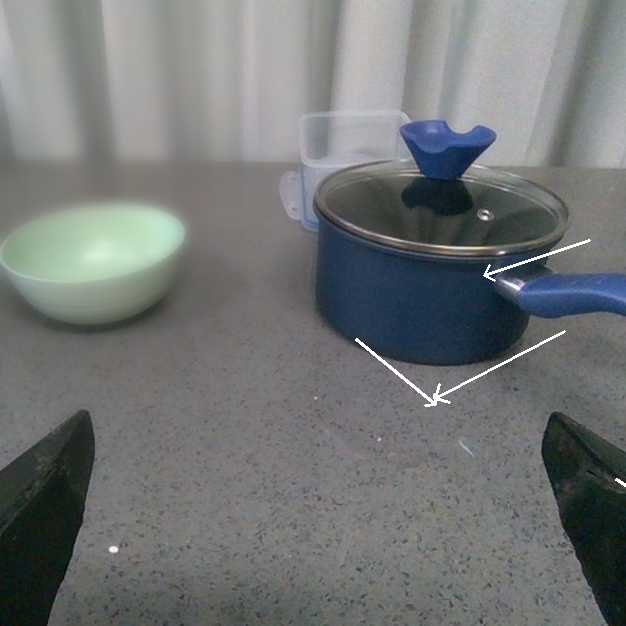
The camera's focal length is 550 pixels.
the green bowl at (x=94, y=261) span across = 11.5 cm
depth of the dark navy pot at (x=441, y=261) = 31.6 cm
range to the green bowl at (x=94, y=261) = 46.7 cm
